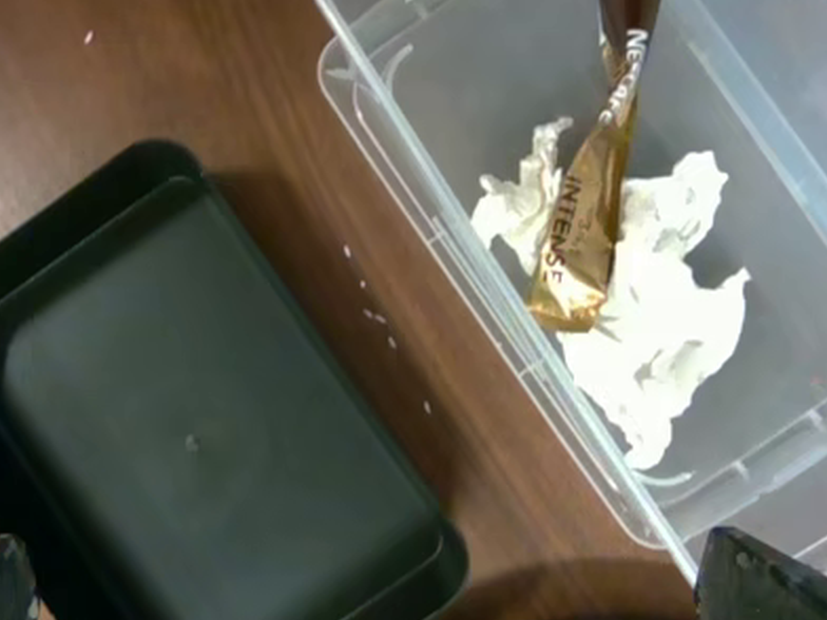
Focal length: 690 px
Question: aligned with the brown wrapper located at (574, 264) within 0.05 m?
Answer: No.

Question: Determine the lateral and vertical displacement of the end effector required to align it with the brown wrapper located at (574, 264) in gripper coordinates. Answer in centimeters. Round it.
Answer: 10 cm right / 5 cm down.

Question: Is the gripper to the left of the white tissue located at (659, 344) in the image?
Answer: Yes.

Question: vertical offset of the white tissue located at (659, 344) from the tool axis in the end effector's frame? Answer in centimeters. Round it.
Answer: 9 cm down.

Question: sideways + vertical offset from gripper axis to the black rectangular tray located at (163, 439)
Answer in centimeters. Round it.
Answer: 11 cm left / 15 cm down.

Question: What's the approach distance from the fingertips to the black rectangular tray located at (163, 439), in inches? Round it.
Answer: 9 in.

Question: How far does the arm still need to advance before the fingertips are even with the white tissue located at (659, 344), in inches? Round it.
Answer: 9 in.

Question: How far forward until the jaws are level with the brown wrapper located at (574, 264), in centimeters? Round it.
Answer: 24 cm.

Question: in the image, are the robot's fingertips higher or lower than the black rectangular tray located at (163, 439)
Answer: Lower.

